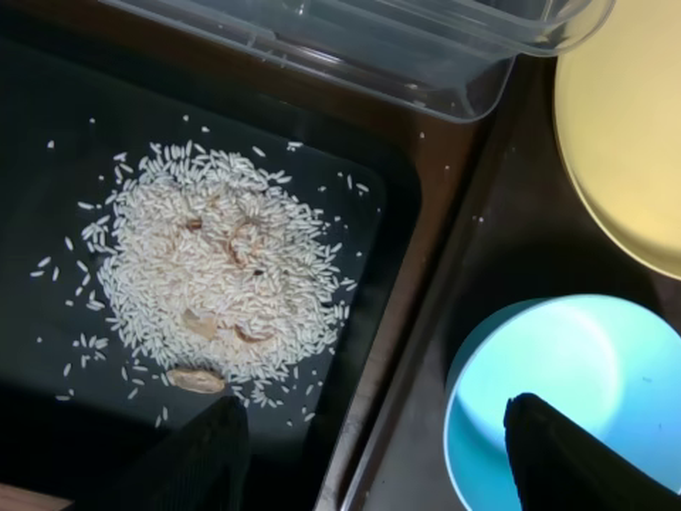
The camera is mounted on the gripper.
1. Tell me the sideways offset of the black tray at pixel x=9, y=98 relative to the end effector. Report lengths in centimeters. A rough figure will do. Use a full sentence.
The horizontal offset in the image from the tool tip to the black tray at pixel x=9, y=98 is 17 cm left.
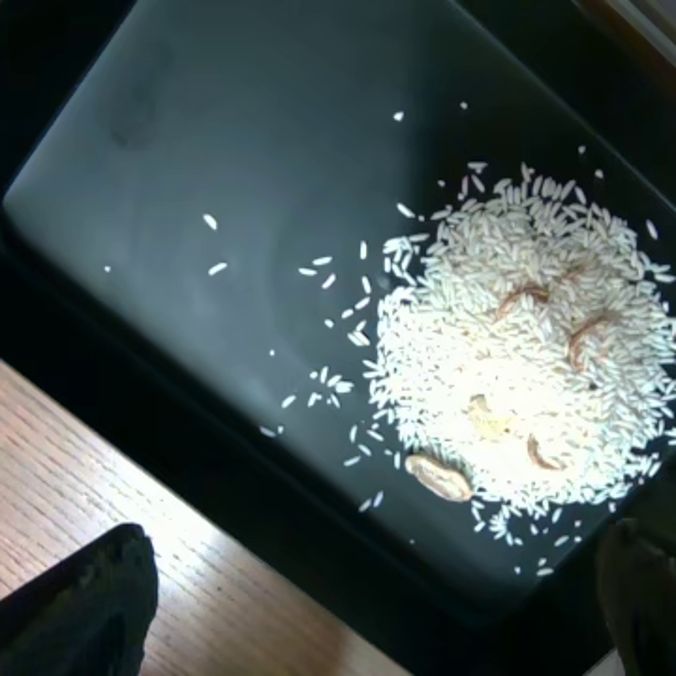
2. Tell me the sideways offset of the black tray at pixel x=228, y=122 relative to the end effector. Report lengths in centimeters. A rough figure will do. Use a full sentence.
The horizontal offset in the image from the tool tip to the black tray at pixel x=228, y=122 is 5 cm left.
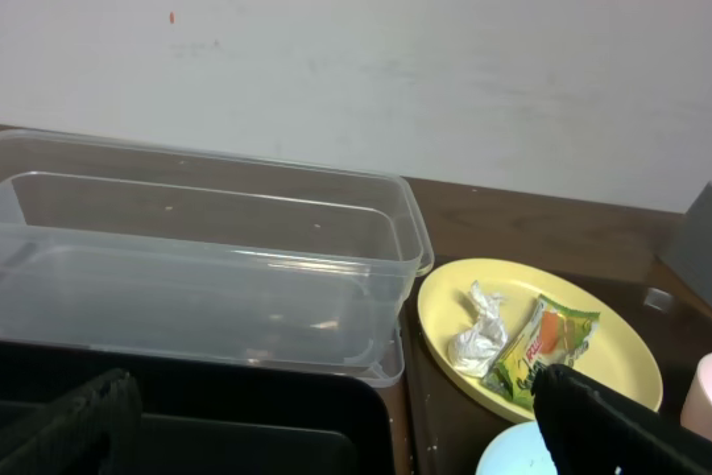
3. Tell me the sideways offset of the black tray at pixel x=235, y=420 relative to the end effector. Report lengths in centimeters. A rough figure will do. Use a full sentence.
The horizontal offset in the image from the tool tip to the black tray at pixel x=235, y=420 is 6 cm left.
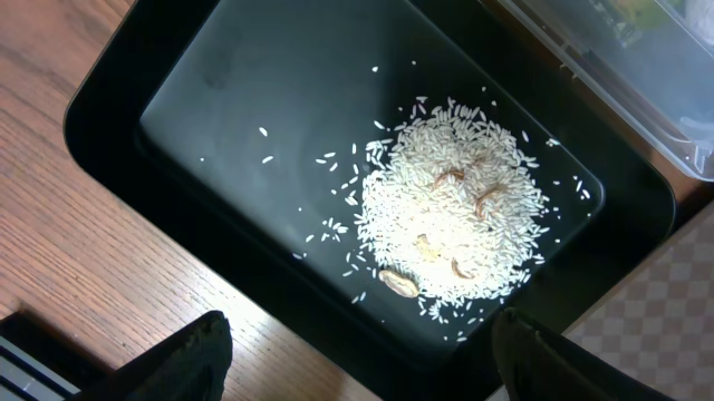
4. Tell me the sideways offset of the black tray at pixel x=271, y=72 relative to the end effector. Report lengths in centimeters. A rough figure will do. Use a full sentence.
The horizontal offset in the image from the tool tip to the black tray at pixel x=271, y=72 is 5 cm left.
